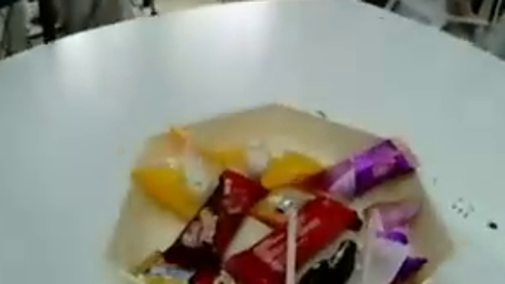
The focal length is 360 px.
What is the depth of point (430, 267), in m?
0.189
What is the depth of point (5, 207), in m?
0.211
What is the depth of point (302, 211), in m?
0.225
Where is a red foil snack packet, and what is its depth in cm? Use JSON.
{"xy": [201, 248], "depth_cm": 19.4}
